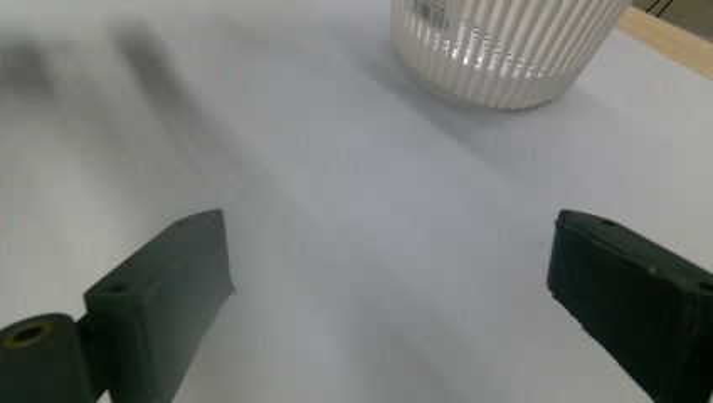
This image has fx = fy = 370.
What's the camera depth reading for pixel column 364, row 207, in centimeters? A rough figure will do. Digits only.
21
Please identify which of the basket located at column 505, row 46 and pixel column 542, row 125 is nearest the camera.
basket located at column 505, row 46
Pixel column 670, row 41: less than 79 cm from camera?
Yes
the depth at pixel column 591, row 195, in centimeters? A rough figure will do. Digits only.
21
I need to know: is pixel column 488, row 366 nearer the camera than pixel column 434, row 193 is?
Yes
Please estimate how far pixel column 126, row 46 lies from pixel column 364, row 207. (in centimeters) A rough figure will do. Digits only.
23
